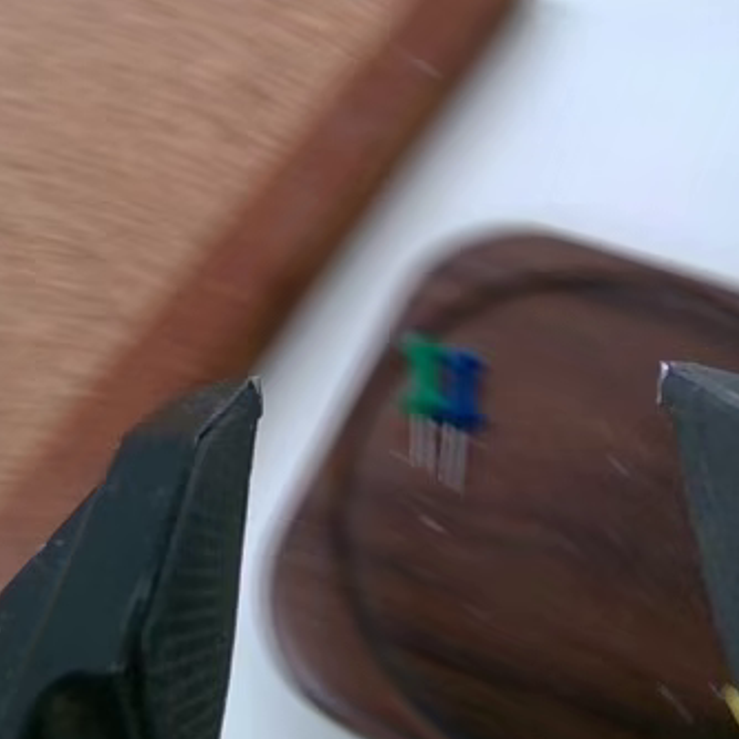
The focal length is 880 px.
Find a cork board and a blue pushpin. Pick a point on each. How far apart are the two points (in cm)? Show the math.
Cork board: at (160, 69), depth ≈ 21.0 cm
Blue pushpin: at (461, 417), depth ≈ 15.0 cm
Offset across the image ≈ 10.1 cm
Depth offset = 21.0 − 15.0 = 6.0 cm
Distance = √(offset across the image² + depth offset²) = √(10.1² + 6.0²) = 11.7 cm
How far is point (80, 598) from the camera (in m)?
0.064
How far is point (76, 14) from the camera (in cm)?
22.4
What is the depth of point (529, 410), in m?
0.149
